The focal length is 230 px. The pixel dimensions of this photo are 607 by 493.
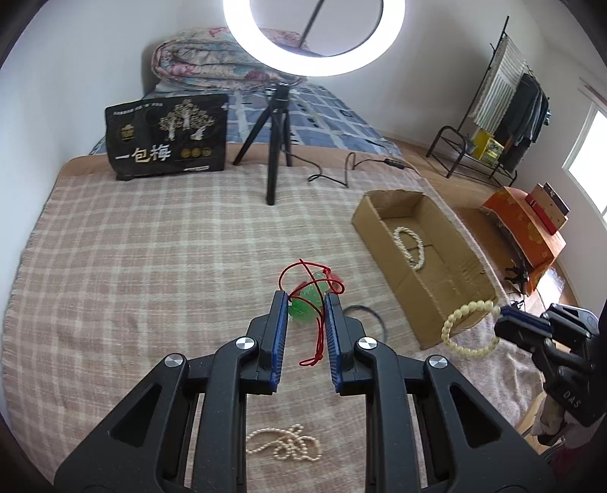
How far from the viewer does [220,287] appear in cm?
26.8

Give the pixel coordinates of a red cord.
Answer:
[321, 341]

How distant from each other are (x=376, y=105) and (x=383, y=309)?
180.4cm

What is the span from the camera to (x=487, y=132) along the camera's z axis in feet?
4.918

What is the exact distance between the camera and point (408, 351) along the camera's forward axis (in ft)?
0.868

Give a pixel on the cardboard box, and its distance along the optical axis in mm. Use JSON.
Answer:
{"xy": [448, 300], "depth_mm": 329}

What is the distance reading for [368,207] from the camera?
0.349 meters

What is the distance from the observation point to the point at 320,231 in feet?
1.219

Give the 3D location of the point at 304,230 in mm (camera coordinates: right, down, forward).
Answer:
(1, -15, 365)

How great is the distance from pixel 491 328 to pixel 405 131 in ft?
6.554

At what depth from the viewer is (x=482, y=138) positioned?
1.564 meters

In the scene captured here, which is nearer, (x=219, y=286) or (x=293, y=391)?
(x=293, y=391)

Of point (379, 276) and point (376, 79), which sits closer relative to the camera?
point (379, 276)

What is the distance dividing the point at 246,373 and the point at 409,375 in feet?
0.186

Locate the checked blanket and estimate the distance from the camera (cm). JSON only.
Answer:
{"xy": [152, 247], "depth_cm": 27.5}

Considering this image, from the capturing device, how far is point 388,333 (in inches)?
10.94

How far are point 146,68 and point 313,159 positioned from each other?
93.7 cm

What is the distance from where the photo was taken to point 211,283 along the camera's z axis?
0.879 ft

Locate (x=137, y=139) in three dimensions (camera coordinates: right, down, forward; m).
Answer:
(-0.293, -0.175, 0.307)

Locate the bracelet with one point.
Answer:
(470, 328)

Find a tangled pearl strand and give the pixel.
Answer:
(286, 444)

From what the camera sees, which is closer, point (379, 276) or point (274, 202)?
point (379, 276)

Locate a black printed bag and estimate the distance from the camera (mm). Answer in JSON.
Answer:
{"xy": [169, 138], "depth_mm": 335}
